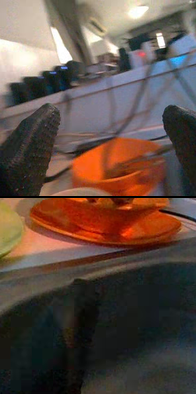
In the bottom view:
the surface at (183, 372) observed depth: 39 centimetres.
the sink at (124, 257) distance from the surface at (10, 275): 13 centimetres.
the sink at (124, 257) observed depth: 32 centimetres.
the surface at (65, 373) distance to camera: 7 centimetres.
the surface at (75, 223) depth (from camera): 35 centimetres.
